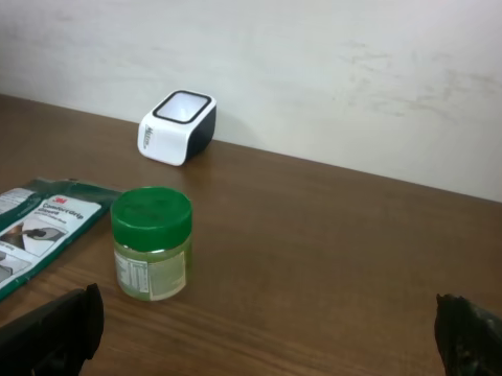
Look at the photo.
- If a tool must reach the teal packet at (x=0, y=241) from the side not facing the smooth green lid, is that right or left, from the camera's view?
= left
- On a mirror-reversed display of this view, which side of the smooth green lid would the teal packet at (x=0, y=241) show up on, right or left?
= right
